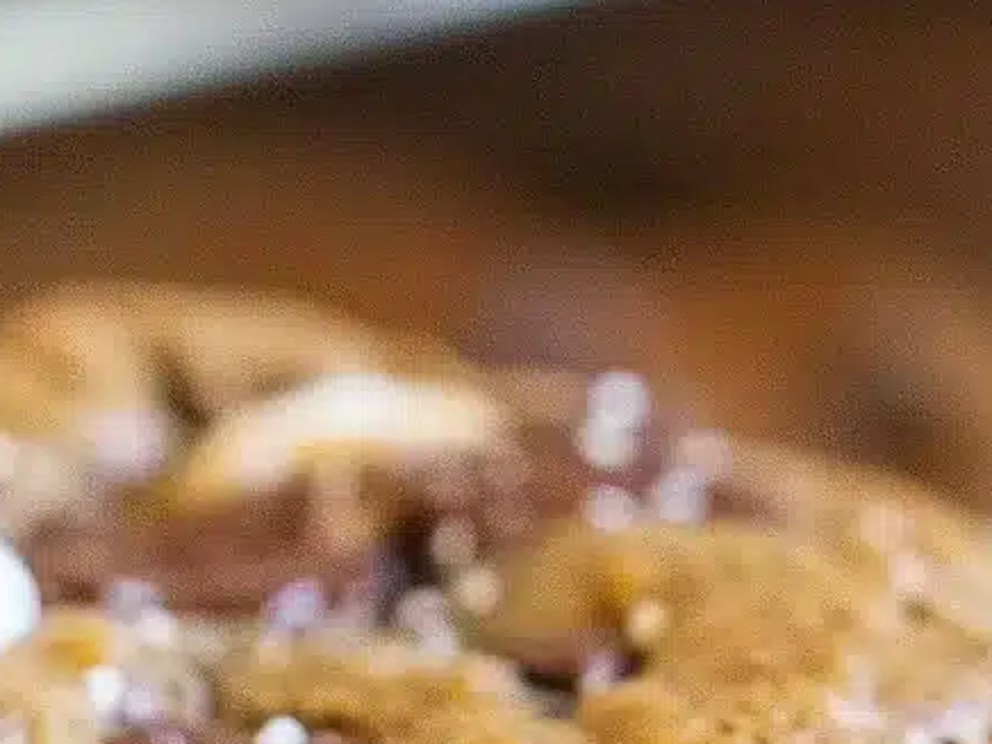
> Is the white chocolate chunk at pixel (335, 431) less than 400 mm from the camera?
A. Yes
B. No
A
> How far is the spot at pixel (984, 697) to the white chocolate chunk at pixel (335, 431)?
A. 20 mm
B. 34 mm
C. 59 mm
D. 11 mm
B
> I'm trying to figure out if the spot at pixel (870, 360) or the spot at pixel (984, 697) is closer to the camera. Which?
A. the spot at pixel (984, 697)
B. the spot at pixel (870, 360)
A
